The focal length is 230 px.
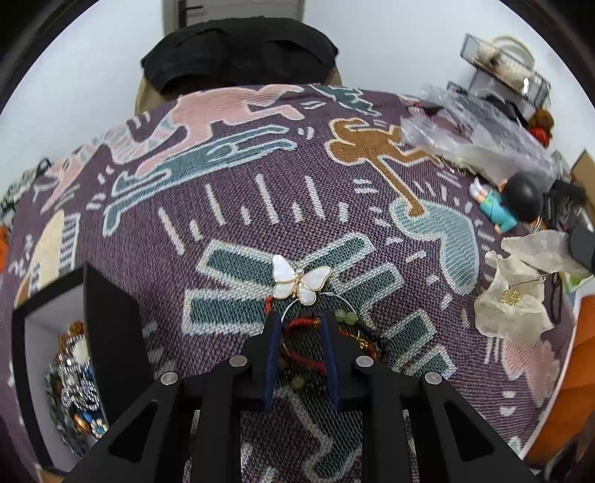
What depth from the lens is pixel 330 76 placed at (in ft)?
1.375

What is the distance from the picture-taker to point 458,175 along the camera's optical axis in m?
0.255

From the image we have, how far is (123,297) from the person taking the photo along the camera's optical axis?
0.364 feet

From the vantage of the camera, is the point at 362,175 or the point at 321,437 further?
the point at 362,175

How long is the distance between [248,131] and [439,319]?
0.282 meters

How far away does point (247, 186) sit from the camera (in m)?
0.195

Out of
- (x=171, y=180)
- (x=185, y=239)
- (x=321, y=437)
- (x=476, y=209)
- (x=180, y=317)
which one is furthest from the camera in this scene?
(x=476, y=209)

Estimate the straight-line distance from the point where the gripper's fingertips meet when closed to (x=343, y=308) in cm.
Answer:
3.4

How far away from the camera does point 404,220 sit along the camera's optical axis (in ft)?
0.631

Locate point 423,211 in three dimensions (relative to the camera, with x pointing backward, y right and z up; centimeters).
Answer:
(-20.3, 12.4, 4.7)

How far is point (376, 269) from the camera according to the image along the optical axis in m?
0.164

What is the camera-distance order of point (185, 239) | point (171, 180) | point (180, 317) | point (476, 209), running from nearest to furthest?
1. point (180, 317)
2. point (185, 239)
3. point (171, 180)
4. point (476, 209)

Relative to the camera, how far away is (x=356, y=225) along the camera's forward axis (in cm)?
18.3

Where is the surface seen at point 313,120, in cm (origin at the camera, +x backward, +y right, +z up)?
(-27.4, 1.9, 19.0)

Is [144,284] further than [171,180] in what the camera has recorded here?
No

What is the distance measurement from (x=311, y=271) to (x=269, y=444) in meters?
0.118

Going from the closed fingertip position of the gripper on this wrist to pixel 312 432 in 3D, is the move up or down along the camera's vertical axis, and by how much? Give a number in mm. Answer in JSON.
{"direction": "down", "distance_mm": 66}

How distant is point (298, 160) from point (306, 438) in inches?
9.30

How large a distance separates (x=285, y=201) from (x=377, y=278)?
97 millimetres

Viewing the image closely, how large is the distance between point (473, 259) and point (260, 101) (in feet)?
1.151

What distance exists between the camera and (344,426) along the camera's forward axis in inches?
4.23

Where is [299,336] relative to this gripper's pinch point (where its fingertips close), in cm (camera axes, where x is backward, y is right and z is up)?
(-0.4, 0.0, -1.3)

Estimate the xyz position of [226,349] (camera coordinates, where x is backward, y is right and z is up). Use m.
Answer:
(-0.126, -0.044, -0.055)

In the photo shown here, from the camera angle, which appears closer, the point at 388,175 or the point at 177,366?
the point at 177,366

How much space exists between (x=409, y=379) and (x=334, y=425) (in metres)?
0.069

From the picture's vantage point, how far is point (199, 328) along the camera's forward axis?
130 mm

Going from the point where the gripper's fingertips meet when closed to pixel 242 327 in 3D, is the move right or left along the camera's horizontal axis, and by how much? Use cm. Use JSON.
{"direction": "left", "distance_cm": 3.5}
